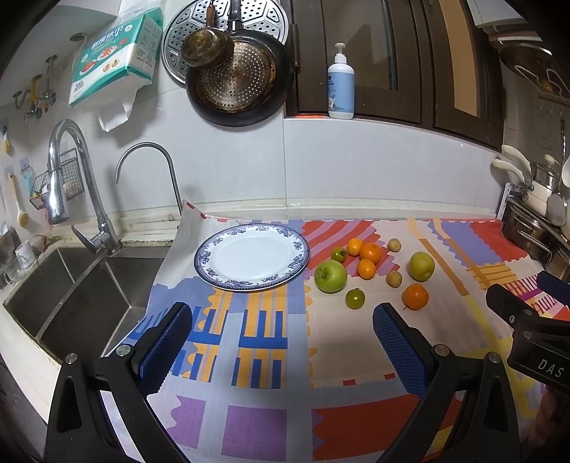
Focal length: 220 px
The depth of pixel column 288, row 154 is 45.8 cm.
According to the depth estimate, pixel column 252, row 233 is 49.2 cm from the camera.
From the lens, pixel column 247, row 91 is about 34.9 cm away.
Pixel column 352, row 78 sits 36.3 cm from the camera.
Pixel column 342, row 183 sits 49.1 cm from the camera.
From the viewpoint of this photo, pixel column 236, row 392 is 19.9 cm away.
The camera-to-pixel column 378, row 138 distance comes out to 42.5 cm.
